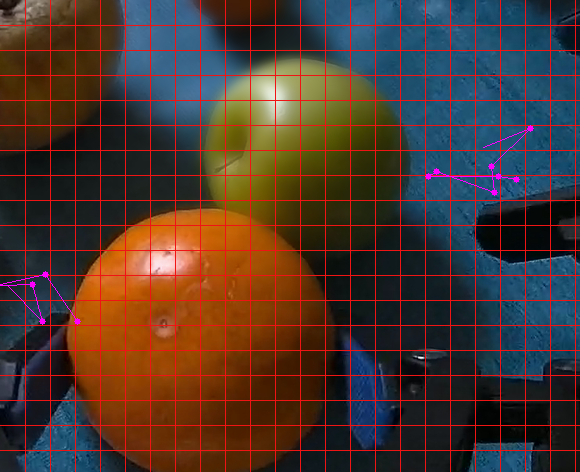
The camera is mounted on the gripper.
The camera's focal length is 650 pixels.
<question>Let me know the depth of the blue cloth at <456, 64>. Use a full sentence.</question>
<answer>From the lens, the blue cloth at <456, 64> is about 23.9 cm away.</answer>
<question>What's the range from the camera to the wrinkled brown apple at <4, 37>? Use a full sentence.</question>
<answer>By my estimate, the wrinkled brown apple at <4, 37> is 15.0 cm from the camera.</answer>
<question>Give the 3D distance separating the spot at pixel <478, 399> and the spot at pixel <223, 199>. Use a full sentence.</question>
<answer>The spot at pixel <478, 399> and the spot at pixel <223, 199> are 9.1 cm apart.</answer>
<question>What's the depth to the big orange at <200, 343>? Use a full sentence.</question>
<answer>The big orange at <200, 343> lies at roughly 11.9 cm from the camera.</answer>
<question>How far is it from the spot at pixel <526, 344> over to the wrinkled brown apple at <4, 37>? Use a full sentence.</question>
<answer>distance from the spot at pixel <526, 344> to the wrinkled brown apple at <4, 37> is roughly 17.1 cm</answer>
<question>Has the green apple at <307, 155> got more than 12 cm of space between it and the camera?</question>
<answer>Yes.</answer>
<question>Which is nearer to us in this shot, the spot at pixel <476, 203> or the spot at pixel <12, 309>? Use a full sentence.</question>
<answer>Looking at the spot at pixel <476, 203> and the spot at pixel <12, 309>, the camera sits closer to the spot at pixel <12, 309>.</answer>
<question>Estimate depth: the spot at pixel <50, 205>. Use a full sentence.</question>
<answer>The spot at pixel <50, 205> appears at a camera distance of 19.0 cm.</answer>
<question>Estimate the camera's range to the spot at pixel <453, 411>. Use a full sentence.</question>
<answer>The range from the camera to the spot at pixel <453, 411> is 8.9 cm.</answer>
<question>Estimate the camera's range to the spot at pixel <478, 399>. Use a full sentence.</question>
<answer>Measured from the camera, the spot at pixel <478, 399> is 9.9 cm away.</answer>
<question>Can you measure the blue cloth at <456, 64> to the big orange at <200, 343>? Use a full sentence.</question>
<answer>The distance separating the blue cloth at <456, 64> and the big orange at <200, 343> is roughly 16.8 cm.</answer>
